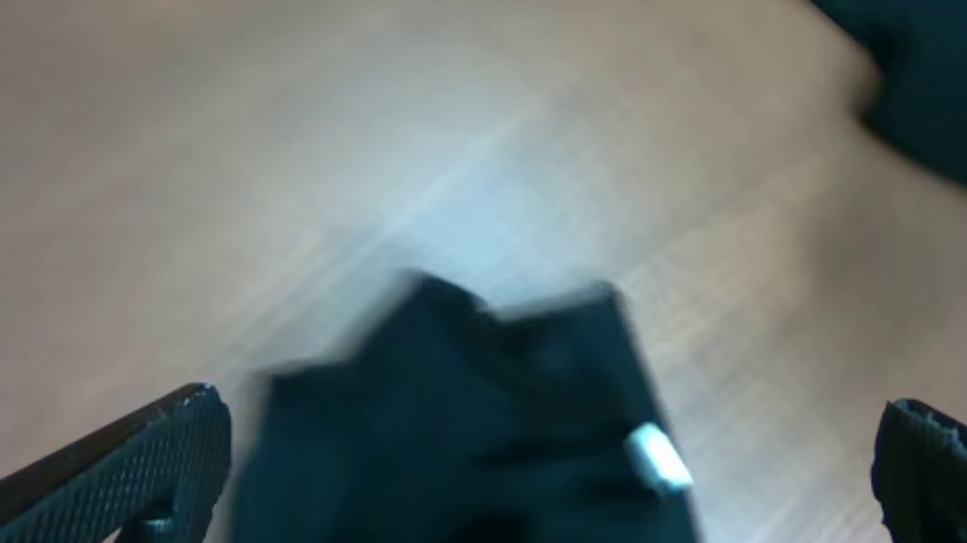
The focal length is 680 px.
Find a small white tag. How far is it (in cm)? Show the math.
Location: (654, 456)
Opposite edges: (638, 429), (675, 492)
Span in pixels = sqrt((675 - 638)^2 + (492 - 429)^2) = 73 px
Physical span ≈ 3.8 cm
Depth = focal length * physical span / span in pixels = 680 * 3.8 / 73 = 35.4 cm
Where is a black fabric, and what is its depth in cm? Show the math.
Location: (441, 446)
Opposite edges: (265, 418), (660, 418)
Span in pixels = 660 - 265 = 395 px
Physical span ≈ 20.7 cm
Depth = focal length * physical span / span in pixels = 680 * 20.7 / 395 = 35.6 cm
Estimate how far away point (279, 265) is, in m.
0.38
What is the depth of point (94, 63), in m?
0.39
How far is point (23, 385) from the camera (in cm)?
34.8
